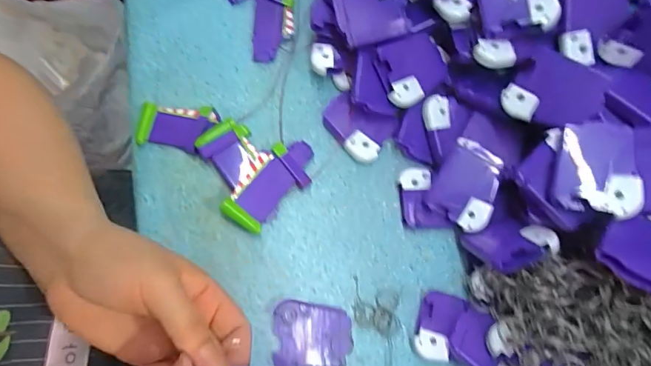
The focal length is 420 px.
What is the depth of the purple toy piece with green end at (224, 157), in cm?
35.8
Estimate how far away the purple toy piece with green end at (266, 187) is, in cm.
35.5
